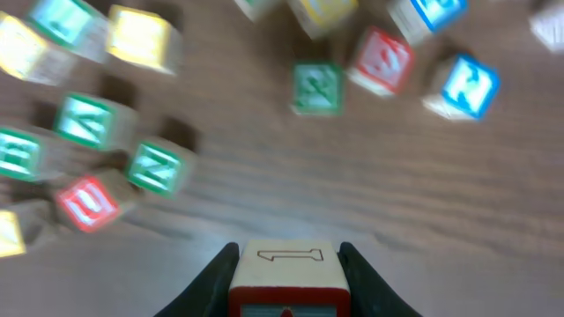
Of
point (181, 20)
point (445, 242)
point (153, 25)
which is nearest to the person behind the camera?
point (153, 25)

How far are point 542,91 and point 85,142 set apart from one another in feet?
1.087

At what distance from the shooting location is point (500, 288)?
0.233 metres

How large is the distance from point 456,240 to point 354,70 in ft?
0.525

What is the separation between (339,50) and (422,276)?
19.0 cm

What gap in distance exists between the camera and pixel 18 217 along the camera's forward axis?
7.58 inches

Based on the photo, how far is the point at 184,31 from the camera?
208mm

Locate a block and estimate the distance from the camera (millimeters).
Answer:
(286,270), 75 millimeters

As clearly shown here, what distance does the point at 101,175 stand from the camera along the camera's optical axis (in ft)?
0.640

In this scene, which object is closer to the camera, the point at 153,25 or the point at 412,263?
the point at 153,25

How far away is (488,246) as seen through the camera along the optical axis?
22.9 cm

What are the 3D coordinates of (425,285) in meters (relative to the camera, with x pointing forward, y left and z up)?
(0.232, -0.115, -0.104)

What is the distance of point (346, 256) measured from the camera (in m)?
0.084

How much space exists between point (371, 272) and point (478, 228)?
0.665 ft

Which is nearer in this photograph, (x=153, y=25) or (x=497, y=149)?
(x=153, y=25)

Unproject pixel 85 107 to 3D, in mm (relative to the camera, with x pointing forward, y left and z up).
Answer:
(183, 129, 33)

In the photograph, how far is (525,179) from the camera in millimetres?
223

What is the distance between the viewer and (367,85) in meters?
0.203
